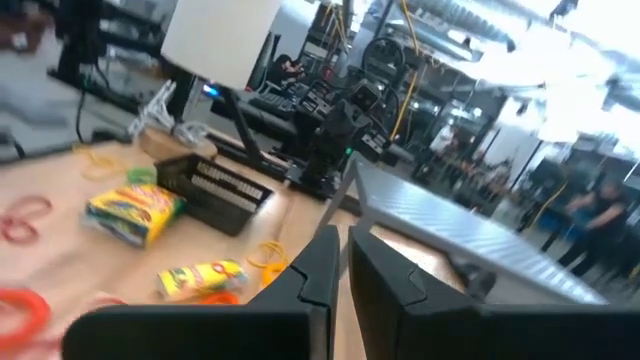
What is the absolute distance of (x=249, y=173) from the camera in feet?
2.36

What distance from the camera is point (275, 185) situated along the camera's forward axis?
713 mm

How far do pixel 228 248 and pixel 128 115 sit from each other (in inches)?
19.97

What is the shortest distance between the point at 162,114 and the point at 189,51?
0.15 m

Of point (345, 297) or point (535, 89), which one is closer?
point (345, 297)

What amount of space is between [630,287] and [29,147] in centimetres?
451.2

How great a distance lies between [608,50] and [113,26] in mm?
4413

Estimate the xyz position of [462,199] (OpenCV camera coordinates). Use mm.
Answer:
(1726, 212, 3846)

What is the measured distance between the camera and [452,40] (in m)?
3.39

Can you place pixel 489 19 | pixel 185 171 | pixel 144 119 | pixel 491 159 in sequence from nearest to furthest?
pixel 185 171, pixel 144 119, pixel 489 19, pixel 491 159

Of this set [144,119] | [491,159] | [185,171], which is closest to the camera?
[185,171]

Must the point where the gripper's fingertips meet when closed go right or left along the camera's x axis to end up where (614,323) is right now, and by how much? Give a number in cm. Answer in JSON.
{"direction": "right", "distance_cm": 2.3}

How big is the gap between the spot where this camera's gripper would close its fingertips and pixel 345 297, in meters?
0.35

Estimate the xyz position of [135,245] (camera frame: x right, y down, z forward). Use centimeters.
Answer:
(-19.6, 6.9, 34.9)

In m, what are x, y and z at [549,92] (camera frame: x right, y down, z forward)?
(2.528, -0.970, 3.497)

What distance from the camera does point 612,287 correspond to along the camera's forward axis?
3.20m

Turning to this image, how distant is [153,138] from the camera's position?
573 millimetres

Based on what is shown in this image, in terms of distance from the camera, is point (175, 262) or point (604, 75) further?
point (604, 75)

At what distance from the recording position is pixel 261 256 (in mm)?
438

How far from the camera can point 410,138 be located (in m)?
3.75

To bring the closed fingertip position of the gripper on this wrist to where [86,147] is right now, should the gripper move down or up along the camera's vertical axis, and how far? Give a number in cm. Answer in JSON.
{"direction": "up", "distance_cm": 7.1}

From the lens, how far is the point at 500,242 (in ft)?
1.43

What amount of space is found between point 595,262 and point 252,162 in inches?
157.33

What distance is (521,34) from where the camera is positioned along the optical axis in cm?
333.9

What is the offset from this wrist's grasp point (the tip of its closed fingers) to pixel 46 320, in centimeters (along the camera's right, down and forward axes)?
(-21.0, 8.4, 12.7)

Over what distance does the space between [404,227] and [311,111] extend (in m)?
0.87

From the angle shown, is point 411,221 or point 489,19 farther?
point 489,19
